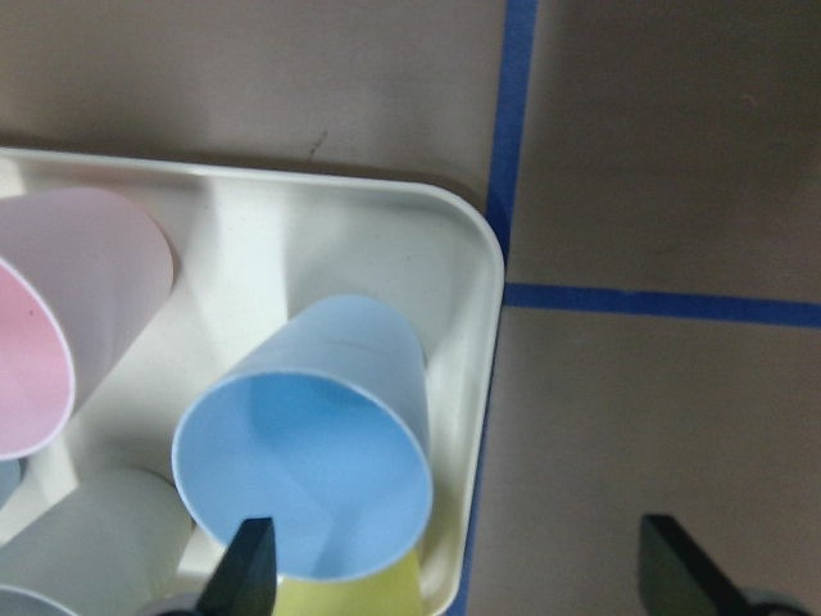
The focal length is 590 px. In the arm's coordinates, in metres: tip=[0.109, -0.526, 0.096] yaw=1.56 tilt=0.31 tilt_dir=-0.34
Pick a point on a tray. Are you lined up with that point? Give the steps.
Tray: at (266, 243)
Going straight down, the gripper lands at: (466, 366)
Offset right in the image ≈ -0.080 m
Offset up in the image ≈ 0.051 m
Image right, in the arm's axes = (cos(yaw), sin(yaw)) = (cos(1.56), sin(1.56)) = (0.011, 1.000)
Image up, in the arm's axes = (-sin(yaw), cos(yaw)) = (-1.000, 0.011)
Move = offset right × image right + offset up × image up = -0.080 × (0.011, 1.000) + 0.051 × (-1.000, 0.011) = (-0.052, -0.079) m
Target = tip + move = (0.109, -0.526) + (-0.052, -0.079) = (0.057, -0.605) m
Length of the move = √((-0.052)² + (-0.079)²) = 0.095 m
Lined up (within 0.02 m)? 0.095 ≥ 0.02, so no
